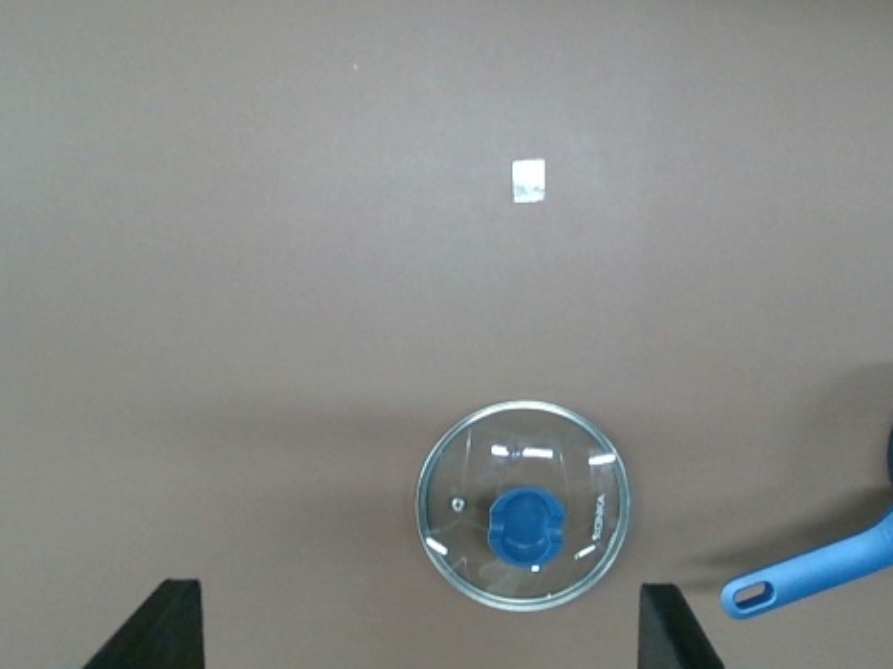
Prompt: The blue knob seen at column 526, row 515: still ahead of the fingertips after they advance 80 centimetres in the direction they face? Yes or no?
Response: No

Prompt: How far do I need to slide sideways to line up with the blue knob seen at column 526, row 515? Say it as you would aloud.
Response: Five centimetres right

